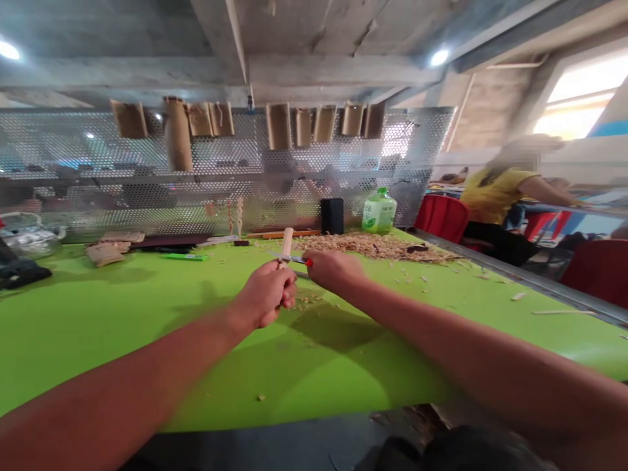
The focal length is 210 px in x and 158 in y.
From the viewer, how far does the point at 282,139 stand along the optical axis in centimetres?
60.6

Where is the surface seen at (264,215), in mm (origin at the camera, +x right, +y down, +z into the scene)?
(-223, -119, 903)

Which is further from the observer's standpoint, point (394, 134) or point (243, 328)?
point (394, 134)

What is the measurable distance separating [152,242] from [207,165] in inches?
296.05

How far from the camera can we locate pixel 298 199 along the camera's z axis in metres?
1.47

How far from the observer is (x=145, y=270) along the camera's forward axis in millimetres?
456

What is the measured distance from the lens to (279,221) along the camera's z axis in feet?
2.89

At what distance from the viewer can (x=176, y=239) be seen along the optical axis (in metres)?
0.67

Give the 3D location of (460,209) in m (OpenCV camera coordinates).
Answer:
(0.956, -0.229, 1.582)

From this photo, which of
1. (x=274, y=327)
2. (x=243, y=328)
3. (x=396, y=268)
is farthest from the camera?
(x=396, y=268)

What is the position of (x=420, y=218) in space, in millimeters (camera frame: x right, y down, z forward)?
(865, -178, 1911)

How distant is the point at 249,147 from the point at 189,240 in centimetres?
431.3

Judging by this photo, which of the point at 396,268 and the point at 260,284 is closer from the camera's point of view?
the point at 260,284

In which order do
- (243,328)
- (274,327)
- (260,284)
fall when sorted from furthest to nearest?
1. (274,327)
2. (260,284)
3. (243,328)

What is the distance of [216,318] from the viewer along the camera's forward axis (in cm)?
22.5

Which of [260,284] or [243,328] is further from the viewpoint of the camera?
[260,284]

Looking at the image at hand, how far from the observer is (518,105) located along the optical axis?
16.312ft

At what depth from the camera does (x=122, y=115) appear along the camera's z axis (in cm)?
44.9

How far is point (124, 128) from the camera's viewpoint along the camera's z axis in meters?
0.46

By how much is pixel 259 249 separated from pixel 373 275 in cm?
33.3

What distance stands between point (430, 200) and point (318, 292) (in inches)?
65.43

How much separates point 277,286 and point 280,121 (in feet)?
1.97

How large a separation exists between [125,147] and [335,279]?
8.71 meters
